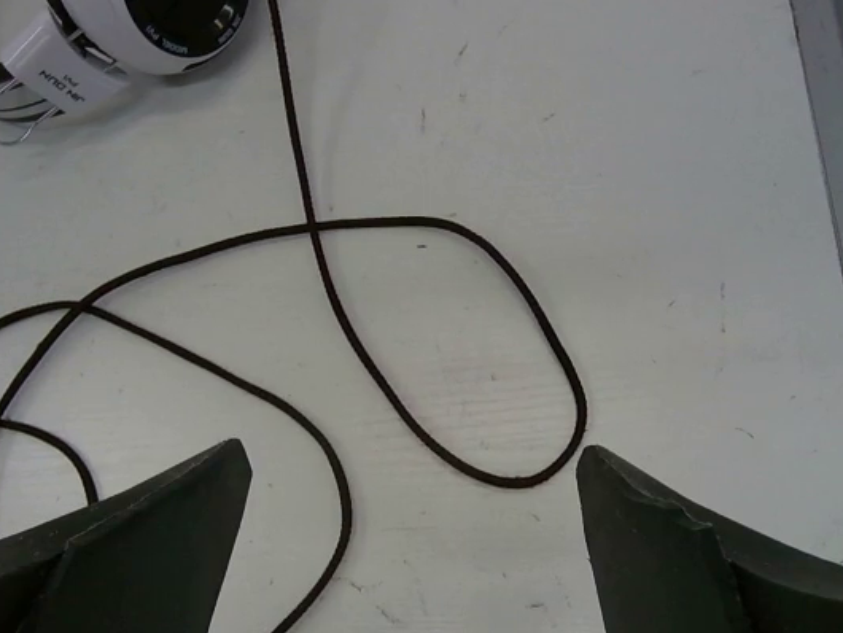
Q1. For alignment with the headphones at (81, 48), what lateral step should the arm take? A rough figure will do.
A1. Should be 16cm left.

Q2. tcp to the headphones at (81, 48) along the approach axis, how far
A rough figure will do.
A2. About 23cm, forward only.

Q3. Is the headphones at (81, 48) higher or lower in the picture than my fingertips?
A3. The headphones at (81, 48) is higher in the picture.

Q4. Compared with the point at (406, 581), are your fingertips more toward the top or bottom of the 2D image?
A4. The fingertips are nearer the top of the 2D image than the point at (406, 581).

